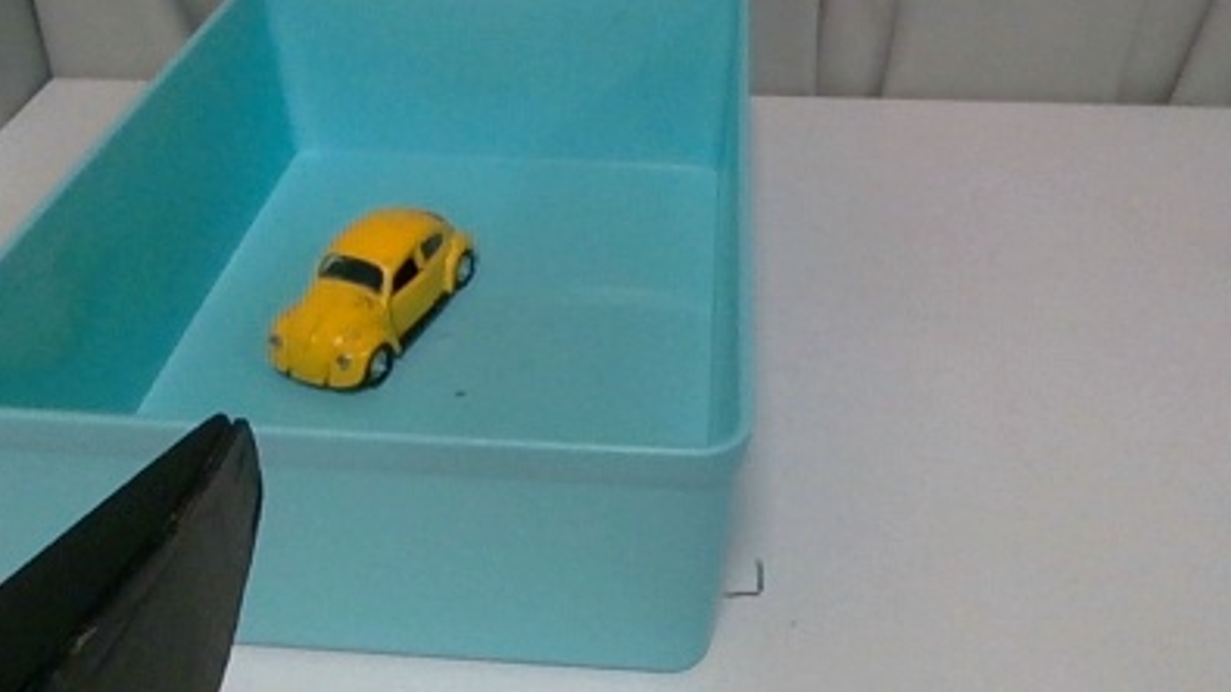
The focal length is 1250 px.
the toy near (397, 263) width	4.6 centimeters
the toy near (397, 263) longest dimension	8.4 centimeters
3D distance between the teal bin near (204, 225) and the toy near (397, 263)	10.0 centimeters
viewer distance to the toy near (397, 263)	47.7 centimeters
